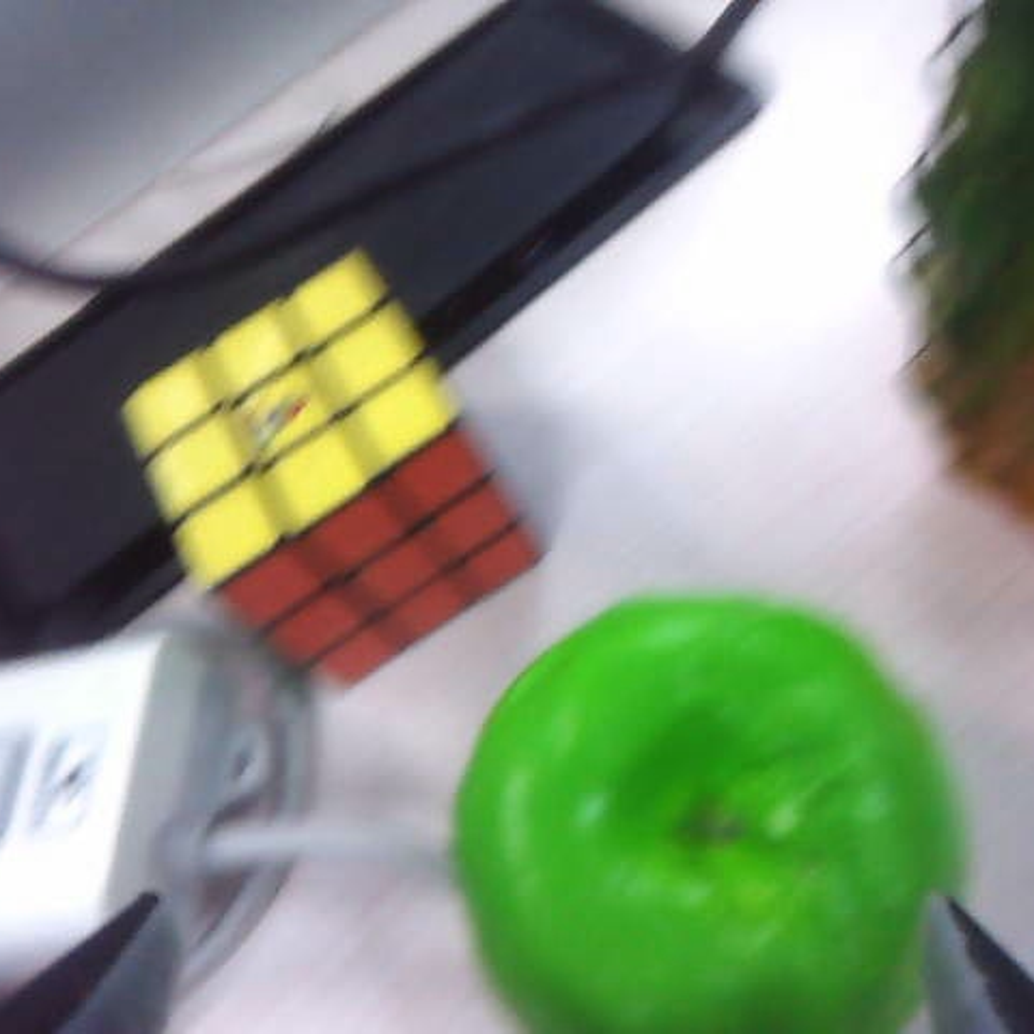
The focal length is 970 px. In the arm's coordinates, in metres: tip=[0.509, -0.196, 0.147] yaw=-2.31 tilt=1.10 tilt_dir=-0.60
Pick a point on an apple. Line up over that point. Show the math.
Apple: pixel (709, 828)
Going straight down, the gripper lands at: (640, 969)
Error right in the picture: about 0.009 m
Error up in the picture: about 0.018 m
Picture right, in the arm's axes = (cos(yaw), sin(yaw)) = (cos(-2.31), sin(-2.31)) = (-0.674, -0.739)
Picture up, in the arm's axes = (-sin(yaw), cos(yaw)) = (0.739, -0.674)
Move = error right * picture right + error up * picture up = 0.009 * (-0.674, -0.739) + 0.018 * (0.739, -0.674) = (0.007, -0.019) m
Target = tip + move = (0.509, -0.196) + (0.007, -0.019) = (0.516, -0.215) m
Distance to move = sqrt(0.007^2 + (-0.019)^2) = 0.02025 m
Lined up before the move (within 0.02 m)? 0.02025 >= 0.02, so no
